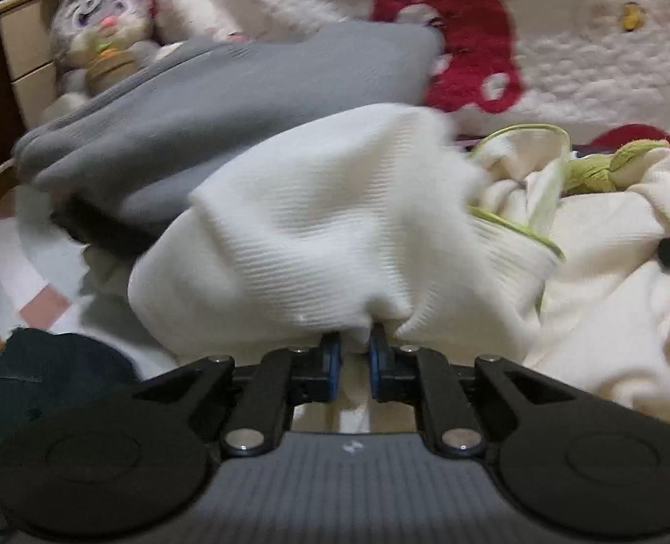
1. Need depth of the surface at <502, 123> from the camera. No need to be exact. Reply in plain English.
Estimated at 445 mm.
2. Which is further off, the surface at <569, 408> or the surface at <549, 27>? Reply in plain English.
I'd go with the surface at <549, 27>.
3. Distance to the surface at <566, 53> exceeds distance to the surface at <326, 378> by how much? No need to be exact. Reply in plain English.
Around 251 mm, I think.
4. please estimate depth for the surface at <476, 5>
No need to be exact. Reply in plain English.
Close to 360 mm.
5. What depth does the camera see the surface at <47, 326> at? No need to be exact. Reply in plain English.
I'd estimate 284 mm.
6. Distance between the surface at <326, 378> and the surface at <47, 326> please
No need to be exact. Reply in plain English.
342 mm
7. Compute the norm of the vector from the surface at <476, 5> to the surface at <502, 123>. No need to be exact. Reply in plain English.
Looks like 170 mm.
